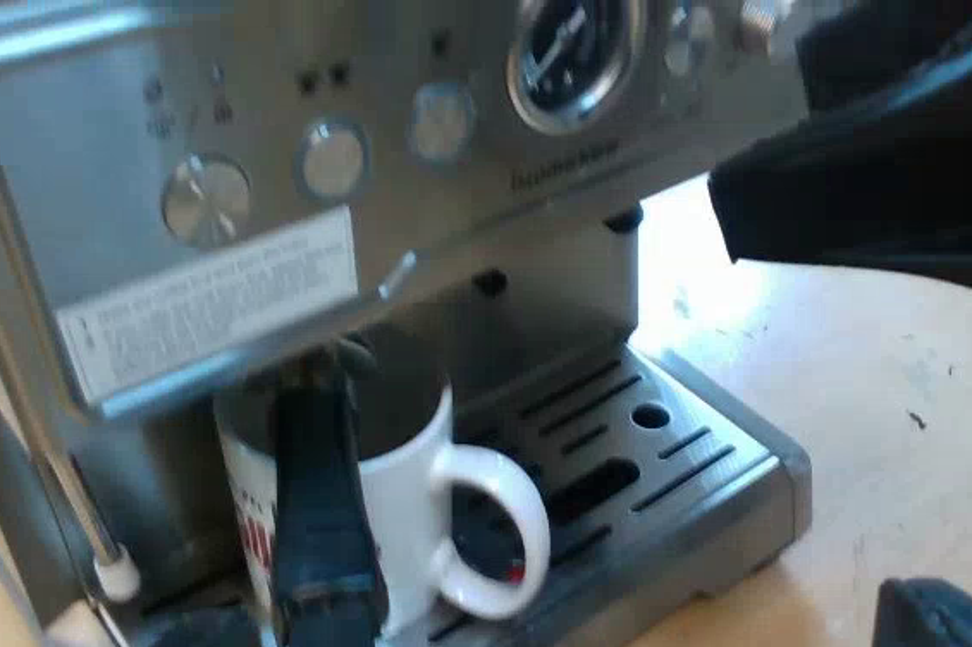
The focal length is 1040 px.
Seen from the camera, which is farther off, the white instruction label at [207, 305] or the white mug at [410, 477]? white mug
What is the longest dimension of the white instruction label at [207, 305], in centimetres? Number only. 6.7
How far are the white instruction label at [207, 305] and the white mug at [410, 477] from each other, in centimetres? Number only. 12.9
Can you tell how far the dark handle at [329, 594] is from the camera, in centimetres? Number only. 24.2
